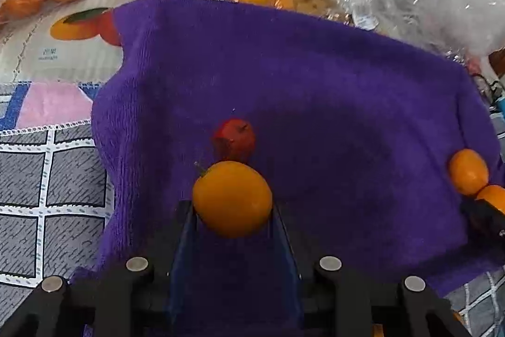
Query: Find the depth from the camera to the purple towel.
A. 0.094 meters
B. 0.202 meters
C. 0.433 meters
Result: B. 0.202 meters
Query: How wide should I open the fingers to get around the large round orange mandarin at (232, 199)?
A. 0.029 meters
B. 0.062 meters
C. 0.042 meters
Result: A. 0.029 meters
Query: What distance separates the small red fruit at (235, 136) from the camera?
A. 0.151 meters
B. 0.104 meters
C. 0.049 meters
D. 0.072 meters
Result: A. 0.151 meters
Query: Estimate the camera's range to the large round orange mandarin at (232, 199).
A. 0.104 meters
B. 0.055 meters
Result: A. 0.104 meters
